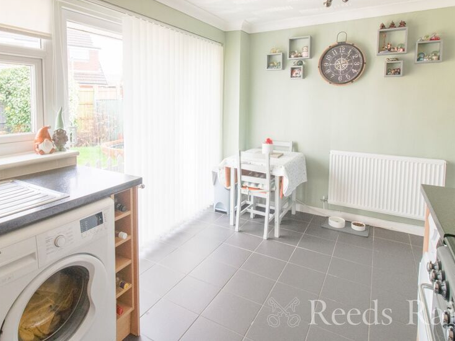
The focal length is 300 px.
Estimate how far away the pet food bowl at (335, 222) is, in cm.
334.8
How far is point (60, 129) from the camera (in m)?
2.029
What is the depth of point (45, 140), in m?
1.931
